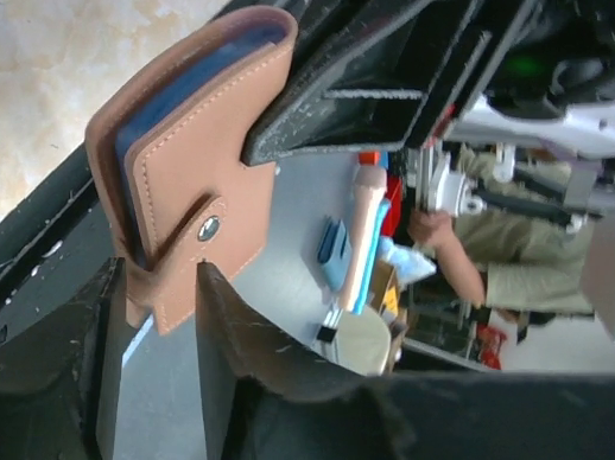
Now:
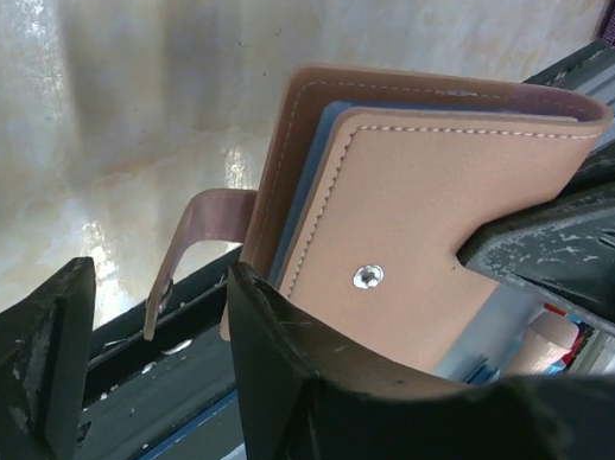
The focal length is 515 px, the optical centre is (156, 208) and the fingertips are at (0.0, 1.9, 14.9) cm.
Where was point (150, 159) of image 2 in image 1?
out of view
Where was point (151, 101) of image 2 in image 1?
out of view
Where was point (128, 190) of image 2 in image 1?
out of view
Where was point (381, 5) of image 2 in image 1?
out of view
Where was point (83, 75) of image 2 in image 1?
out of view
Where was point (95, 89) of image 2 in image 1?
out of view
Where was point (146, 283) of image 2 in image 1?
[3, 198]
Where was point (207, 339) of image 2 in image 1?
[74, 238]
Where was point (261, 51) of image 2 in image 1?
[19, 4]
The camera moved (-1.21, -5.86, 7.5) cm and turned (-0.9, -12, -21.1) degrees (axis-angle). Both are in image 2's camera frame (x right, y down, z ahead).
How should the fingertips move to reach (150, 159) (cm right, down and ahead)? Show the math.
In image 1: out of view, so can't triangulate
Depth by eye ≈ 18.3 cm
Right of the camera = (x − centre x) × depth ÷ focal length = (150 − 156) × 18.3 ÷ 515 = -0.2 cm
Down from the camera = (y − centre y) × depth ÷ focal length = (159 − 208) × 18.3 ÷ 515 = -1.7 cm
From the fingertips = (right, down, depth) − fingertips = (-0.2, -1.7, 18.3) − (0.0, 1.9, 14.9) = (-0.2, -3.6, 3.4) cm
Between the fingers? no
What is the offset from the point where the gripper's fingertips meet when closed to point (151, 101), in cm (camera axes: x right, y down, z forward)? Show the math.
In image 1: out of view, so can't triangulate
Depth by eye ≈ 17.2 cm
Right of the camera = (x − centre x) × depth ÷ focal length = (151 − 156) × 17.2 ÷ 515 = -0.2 cm
Down from the camera = (y − centre y) × depth ÷ focal length = (101 − 208) × 17.2 ÷ 515 = -3.6 cm
From the fingertips = (right, down, depth) − fingertips = (-0.2, -3.6, 17.2) − (0.0, 1.9, 14.9) = (-0.2, -5.5, 2.3) cm
Between the fingers? no
